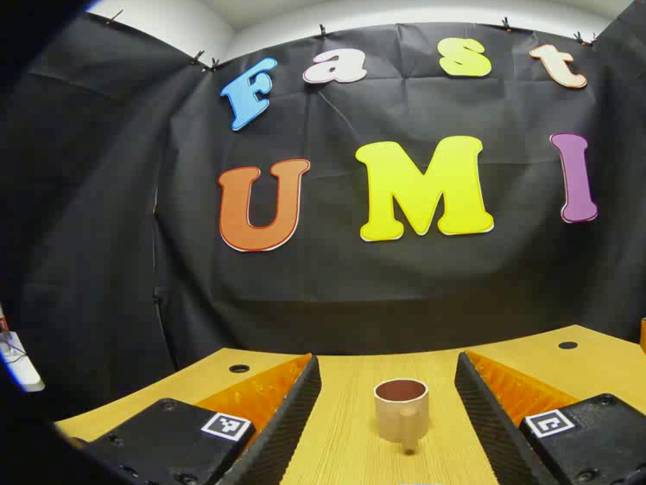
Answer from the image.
quick q: the spot at x=517, y=360 farther from cam than the spot at x=382, y=219? Return JSON. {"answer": false}
quick q: the spot at x=553, y=197 farther from cam than the spot at x=478, y=57? Return JSON. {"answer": false}
Could you estimate how far the spot at x=449, y=250 is from the camera (inches)? Return JSON. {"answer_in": 24.4}
